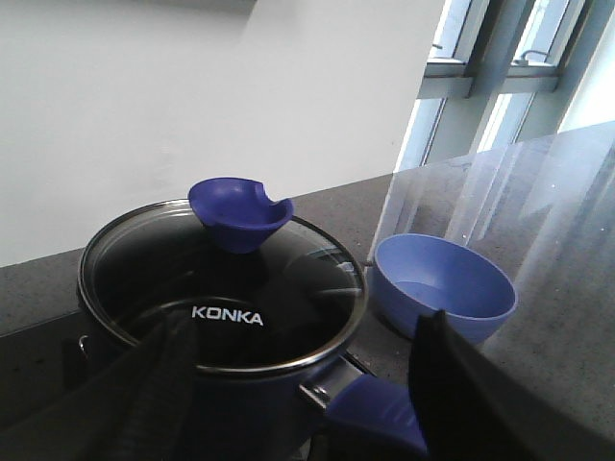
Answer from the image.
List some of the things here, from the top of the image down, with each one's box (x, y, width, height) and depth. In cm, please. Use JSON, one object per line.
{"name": "blue plastic bowl", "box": [188, 178, 106, 76], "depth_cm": 28.4}
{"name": "blue plastic bowl", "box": [370, 233, 147, 111], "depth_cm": 56.6}

